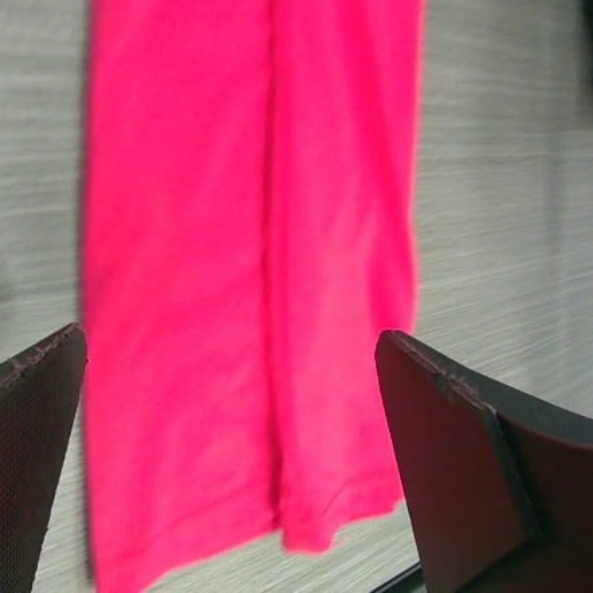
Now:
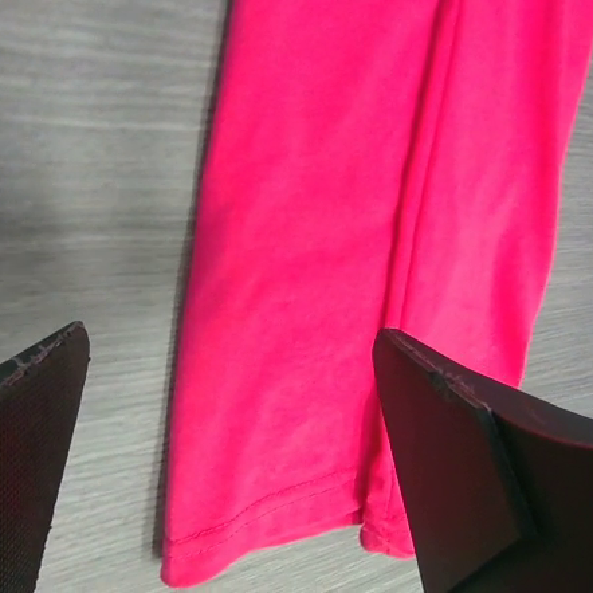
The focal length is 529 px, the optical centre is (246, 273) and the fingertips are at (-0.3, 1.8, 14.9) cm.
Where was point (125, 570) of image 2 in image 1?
[65, 590]
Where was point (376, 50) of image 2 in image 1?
[219, 129]
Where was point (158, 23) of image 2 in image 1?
[31, 128]
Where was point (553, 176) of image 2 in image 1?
[403, 206]
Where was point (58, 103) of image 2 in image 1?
out of view
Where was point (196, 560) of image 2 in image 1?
[126, 578]
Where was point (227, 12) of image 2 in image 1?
[86, 112]
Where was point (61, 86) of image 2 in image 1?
out of view
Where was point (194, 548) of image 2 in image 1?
[122, 567]
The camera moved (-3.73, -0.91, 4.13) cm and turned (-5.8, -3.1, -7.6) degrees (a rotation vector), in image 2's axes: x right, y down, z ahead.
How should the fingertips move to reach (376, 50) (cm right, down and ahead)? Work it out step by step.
Same point in image 1: (219, 129)
Lens distortion: small
Without the rotation = (219, 129) rotated by (5.8, 3.1, 7.6) degrees = (271, 69)
Parallax in x = 271 - 376 = -105 px
Pixels from centre = 271 - 246 = 25 px
Depth = (focal length · move right - pixels from centre · move ahead) / parallax = (529 · (-3.73) - 25 · 4.13) / (-105) = (-1973.17 - 103.25) / (-105) = -2076.42 / (-105) = 19.8 cm
Right of the camera = (x - centre x) · depth / focal length = (376 - 246) · 19.8 / 529 = 4.9 cm
Down from the camera = (y - centre y) · depth / focal length = (50 - 273) · 19.8 / 529 = -8.3 cm
Offset = (right, down, depth) - fingertips = (4.9, -8.3, 19.8) - (-0.3, 1.8, 14.9) = (5.2, -10.1, 4.9) cm
Between the fingers? no
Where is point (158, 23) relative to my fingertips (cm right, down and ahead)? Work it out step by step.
Same point in image 1: (31, 128)
Lens distortion: small
Without the rotation = (31, 128) rotated by (5.8, 3.1, 7.6) degrees = (81, 46)
Parallax in x = 81 - 158 = -77 px
Pixels from centre = 81 - 246 = -165 px
Depth = (focal length · move right - pixels from centre · move ahead) / parallax = (529 · (-3.73) - (-165) · 4.13) / (-77) = (-1973.17 - (-681.45)) / (-77) = -1291.72 / (-77) = 16.8 cm
Right of the camera = (x - centre x) · depth / focal length = (158 - 246) · 16.8 / 529 = -2.8 cm
Down from the camera = (y - centre y) · depth / focal length = (23 - 273) · 16.8 / 529 = -7.9 cm
Offset = (right, down, depth) - fingertips = (-2.8, -7.9, 16.8) - (-0.3, 1.8, 14.9) = (-2.5, -9.7, 1.9) cm
Between the fingers? no
